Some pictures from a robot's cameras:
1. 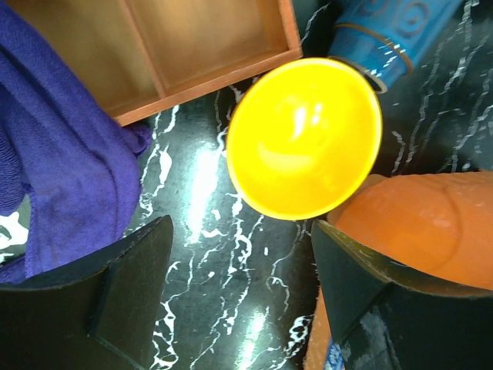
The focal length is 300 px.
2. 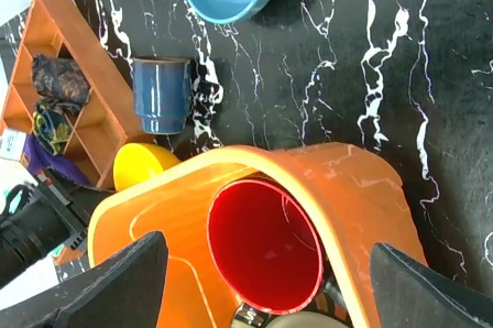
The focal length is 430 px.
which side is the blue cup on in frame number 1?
Right.
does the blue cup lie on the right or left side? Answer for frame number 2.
Left.
